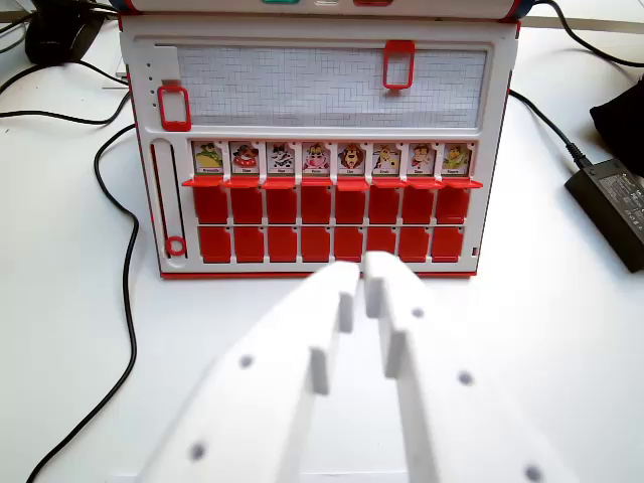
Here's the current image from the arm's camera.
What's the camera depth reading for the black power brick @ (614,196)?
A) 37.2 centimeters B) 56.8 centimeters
A)
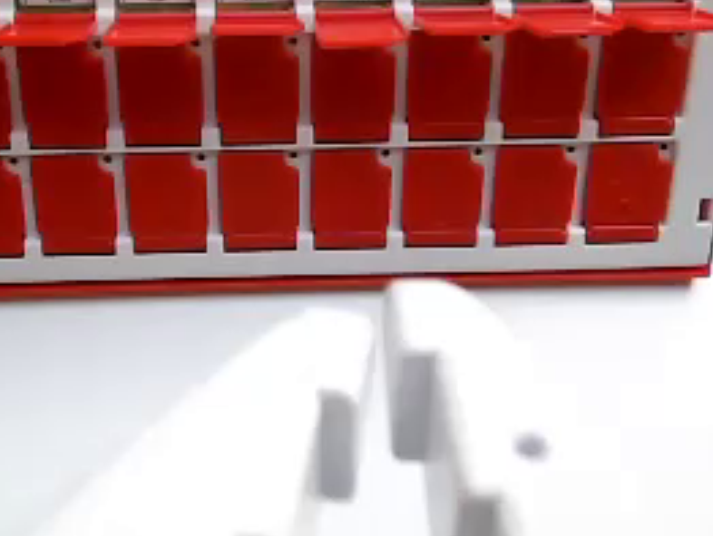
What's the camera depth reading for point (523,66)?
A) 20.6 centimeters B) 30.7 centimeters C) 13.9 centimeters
B)
